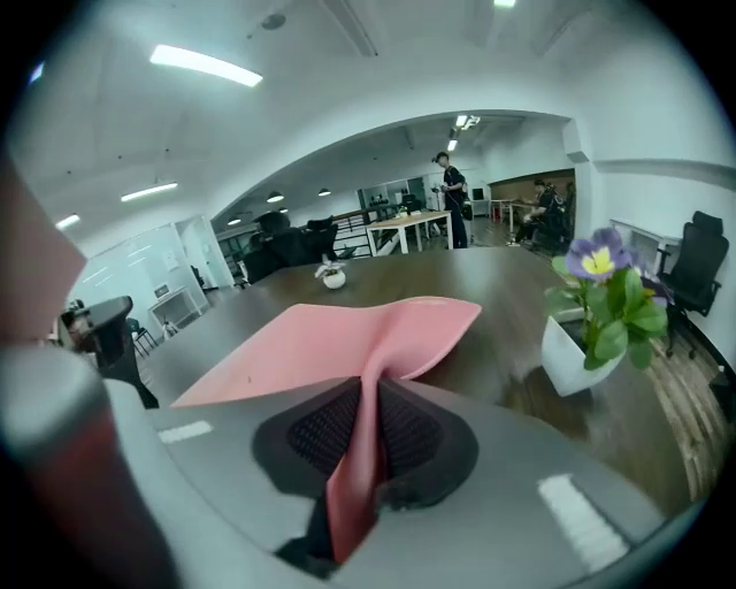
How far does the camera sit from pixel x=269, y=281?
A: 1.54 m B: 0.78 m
B
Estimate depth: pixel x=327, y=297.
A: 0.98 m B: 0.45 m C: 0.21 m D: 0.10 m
B
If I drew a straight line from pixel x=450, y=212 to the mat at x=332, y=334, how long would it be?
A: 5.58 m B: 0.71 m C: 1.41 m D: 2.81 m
D
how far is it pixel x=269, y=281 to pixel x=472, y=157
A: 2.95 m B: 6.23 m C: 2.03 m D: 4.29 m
B
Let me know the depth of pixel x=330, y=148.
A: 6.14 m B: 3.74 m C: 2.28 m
C
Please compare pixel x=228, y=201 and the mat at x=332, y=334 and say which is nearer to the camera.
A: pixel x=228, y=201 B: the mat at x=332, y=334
B
